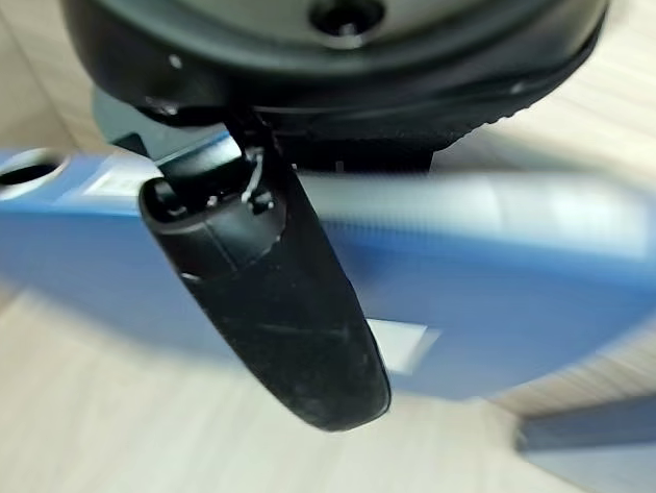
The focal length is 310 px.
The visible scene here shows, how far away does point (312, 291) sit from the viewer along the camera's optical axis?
0.214ft

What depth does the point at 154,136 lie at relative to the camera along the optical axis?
5.4cm

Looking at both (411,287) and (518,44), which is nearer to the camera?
(518,44)

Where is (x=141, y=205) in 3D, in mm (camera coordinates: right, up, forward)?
(-37, 8, 62)

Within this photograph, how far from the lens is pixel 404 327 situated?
131mm

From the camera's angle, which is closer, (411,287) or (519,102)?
(519,102)

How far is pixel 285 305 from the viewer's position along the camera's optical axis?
0.209 feet

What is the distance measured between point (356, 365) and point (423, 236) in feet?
0.142

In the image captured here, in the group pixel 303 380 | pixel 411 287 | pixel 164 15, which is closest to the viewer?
pixel 164 15

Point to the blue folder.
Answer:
(486, 278)

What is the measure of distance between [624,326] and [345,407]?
10.9 cm

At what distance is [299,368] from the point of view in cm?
7.5

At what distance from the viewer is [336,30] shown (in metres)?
0.043

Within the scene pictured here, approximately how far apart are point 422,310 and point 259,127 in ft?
0.305

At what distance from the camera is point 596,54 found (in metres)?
0.105

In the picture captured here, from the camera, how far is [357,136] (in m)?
0.067

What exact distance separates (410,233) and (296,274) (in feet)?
0.152

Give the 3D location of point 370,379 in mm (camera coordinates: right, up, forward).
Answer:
(11, -36, 84)
